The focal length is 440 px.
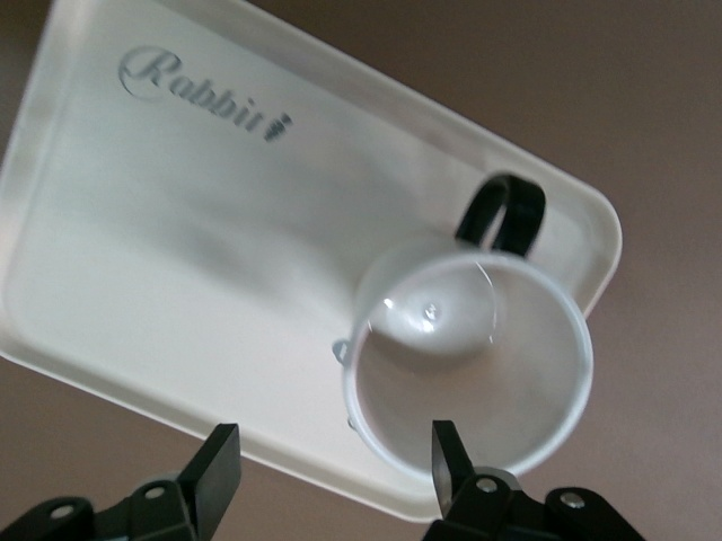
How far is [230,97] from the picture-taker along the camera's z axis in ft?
0.721

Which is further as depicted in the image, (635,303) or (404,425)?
(635,303)

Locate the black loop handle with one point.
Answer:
(501, 212)

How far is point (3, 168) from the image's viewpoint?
0.223m

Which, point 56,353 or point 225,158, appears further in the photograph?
point 56,353

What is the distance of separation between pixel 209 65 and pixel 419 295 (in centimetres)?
16.0

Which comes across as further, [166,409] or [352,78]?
[166,409]

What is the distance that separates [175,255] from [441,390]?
0.161 metres

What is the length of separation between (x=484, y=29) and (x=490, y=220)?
4.06 inches

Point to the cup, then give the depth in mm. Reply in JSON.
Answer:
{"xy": [468, 362], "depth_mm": 244}

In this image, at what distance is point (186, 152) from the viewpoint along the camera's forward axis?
22.5 cm

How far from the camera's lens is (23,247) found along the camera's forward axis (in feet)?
0.769

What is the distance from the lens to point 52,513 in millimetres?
100

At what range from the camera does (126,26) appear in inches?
8.34

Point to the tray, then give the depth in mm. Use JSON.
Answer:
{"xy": [169, 224], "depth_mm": 233}

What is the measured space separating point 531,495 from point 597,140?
218 mm

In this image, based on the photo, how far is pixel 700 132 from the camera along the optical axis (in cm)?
22.8

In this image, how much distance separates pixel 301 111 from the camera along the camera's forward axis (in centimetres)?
22.2

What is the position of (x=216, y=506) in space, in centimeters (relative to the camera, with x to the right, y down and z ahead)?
(-4.5, 7.0, 13.1)

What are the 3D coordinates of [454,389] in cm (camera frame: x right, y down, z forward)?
(4.7, 6.0, 23.1)
